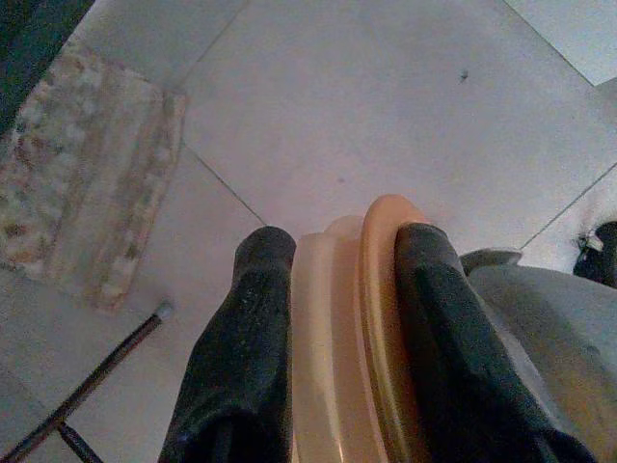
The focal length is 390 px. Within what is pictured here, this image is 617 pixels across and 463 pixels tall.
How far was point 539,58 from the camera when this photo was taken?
56.6 cm

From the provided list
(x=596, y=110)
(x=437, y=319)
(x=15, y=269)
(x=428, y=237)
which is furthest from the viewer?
(x=15, y=269)

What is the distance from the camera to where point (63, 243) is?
653 mm

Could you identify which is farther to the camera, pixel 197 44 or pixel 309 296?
pixel 197 44

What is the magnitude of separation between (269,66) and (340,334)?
2.010 ft

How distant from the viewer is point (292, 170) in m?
0.63

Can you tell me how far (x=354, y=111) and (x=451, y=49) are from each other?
0.546 ft

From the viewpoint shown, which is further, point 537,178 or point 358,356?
point 537,178

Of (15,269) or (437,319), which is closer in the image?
(437,319)

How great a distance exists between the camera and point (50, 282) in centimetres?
66.8

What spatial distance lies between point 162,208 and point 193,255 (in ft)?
0.30

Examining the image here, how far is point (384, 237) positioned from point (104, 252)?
2.212ft

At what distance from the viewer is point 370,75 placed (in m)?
0.60

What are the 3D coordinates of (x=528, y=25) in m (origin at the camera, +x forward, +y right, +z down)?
(0.562, 0.312, -0.295)

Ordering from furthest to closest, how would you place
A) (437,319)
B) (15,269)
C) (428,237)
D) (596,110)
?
(15,269) > (596,110) > (428,237) > (437,319)

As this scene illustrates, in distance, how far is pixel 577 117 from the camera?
0.58m

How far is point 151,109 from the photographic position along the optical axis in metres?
0.62

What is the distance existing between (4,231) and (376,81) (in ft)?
2.15

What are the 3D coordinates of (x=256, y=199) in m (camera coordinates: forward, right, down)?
(0.642, -0.089, -0.051)

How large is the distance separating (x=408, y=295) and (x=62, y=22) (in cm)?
73.8

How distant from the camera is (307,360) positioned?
0.07 meters

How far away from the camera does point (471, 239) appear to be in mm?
612

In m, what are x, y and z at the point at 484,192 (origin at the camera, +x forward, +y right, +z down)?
(0.602, 0.265, -0.059)
